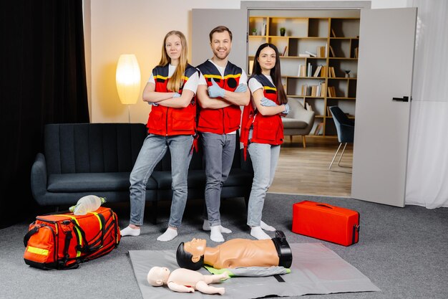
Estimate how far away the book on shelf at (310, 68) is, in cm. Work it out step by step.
Endpoints: (309, 62), (309, 77)
Actual span: about 27.9 cm
Span in pixels = 77 - 62 = 15 px
Focal length: about 520 px
Depth = focal length * actual span / span in pixels = 520 * 27.9 / 15 = 967.2 cm
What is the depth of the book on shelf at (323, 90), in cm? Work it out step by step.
Endpoints: (323, 82), (323, 97)
Actual span: about 28.1 cm
Span in pixels = 97 - 82 = 15 px
Depth = focal length * actual span / span in pixels = 520 * 28.1 / 15 = 974.1 cm
